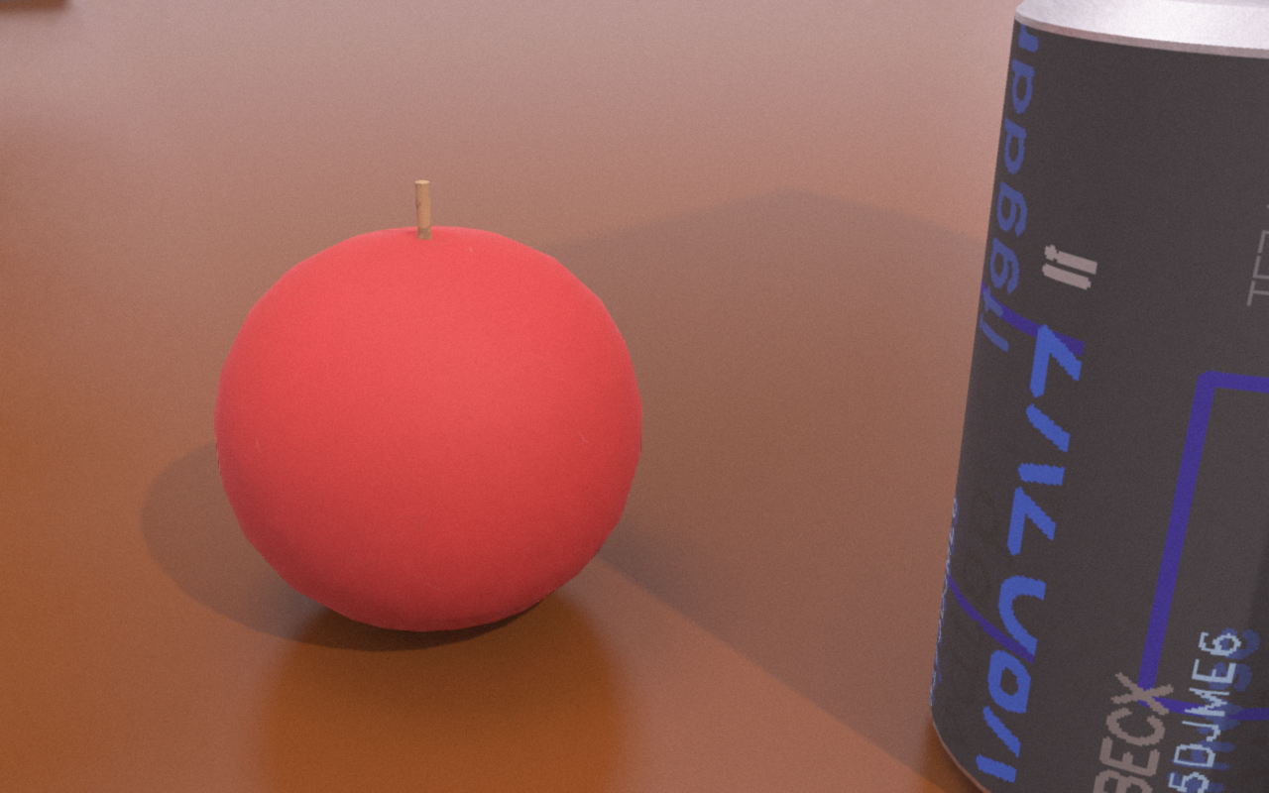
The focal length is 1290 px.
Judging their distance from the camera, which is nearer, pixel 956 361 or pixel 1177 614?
pixel 1177 614

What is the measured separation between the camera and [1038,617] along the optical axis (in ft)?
0.599

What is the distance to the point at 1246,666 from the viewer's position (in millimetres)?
171

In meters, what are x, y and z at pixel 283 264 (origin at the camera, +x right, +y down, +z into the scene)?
(-0.127, -0.048, 0.465)

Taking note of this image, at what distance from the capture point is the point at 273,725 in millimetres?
219

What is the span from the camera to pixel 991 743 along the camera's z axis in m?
0.196

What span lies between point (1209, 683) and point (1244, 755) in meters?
0.013

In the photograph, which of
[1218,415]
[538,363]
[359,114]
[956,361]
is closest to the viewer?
[1218,415]

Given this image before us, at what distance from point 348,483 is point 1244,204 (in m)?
0.135

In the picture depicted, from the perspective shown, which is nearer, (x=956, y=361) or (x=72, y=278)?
(x=956, y=361)

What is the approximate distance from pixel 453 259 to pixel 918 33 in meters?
1.003

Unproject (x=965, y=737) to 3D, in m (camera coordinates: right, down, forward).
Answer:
(0.052, 0.053, 0.202)

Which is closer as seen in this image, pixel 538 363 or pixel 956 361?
pixel 538 363

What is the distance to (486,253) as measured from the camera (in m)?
0.228

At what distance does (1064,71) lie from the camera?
0.530ft

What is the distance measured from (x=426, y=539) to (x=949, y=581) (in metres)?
0.084

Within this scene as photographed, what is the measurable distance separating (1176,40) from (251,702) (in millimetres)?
177

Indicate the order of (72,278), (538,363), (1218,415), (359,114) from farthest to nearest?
(359,114)
(72,278)
(538,363)
(1218,415)

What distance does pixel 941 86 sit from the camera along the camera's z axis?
0.864m

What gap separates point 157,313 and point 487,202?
0.176 metres

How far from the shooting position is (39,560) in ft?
0.879

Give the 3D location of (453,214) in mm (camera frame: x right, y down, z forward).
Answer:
(-75, -75, 533)

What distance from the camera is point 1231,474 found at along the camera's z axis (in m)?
0.161
